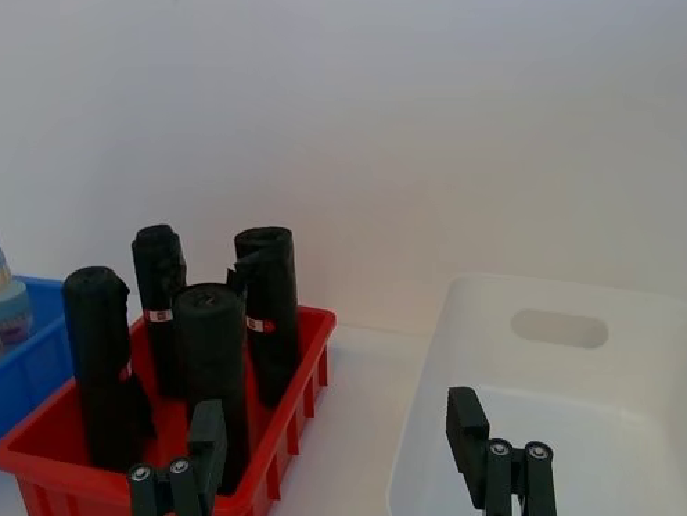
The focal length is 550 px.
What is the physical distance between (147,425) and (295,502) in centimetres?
13.5

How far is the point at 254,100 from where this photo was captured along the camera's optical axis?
54.9cm

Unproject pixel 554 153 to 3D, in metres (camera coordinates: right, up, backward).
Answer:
(0.191, 0.095, -0.496)

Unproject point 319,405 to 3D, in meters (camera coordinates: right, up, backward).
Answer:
(-0.022, -0.134, -0.501)

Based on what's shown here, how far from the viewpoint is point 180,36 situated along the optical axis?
542mm

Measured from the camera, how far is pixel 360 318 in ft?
2.04

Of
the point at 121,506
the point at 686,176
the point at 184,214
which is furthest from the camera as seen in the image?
the point at 184,214

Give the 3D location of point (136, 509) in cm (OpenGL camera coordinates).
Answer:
(-5.1, -6.1, -13.2)

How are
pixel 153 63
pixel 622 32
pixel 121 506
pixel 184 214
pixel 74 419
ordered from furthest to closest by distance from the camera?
pixel 184 214 > pixel 153 63 > pixel 622 32 > pixel 74 419 > pixel 121 506

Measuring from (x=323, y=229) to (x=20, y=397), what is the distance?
324mm

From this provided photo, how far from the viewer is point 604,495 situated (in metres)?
0.40

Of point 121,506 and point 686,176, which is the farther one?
point 686,176

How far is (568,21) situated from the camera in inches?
17.74

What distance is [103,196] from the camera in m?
0.65

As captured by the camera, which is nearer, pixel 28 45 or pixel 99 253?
pixel 28 45

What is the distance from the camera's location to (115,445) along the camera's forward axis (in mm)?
405

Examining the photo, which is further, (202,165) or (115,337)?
(202,165)

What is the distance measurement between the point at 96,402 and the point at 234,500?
0.450 feet

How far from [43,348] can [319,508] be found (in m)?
0.28

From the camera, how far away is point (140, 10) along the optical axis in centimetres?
54.2

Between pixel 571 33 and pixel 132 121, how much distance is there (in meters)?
0.45

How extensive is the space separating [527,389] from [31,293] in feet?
1.66

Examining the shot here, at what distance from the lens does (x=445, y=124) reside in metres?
0.51
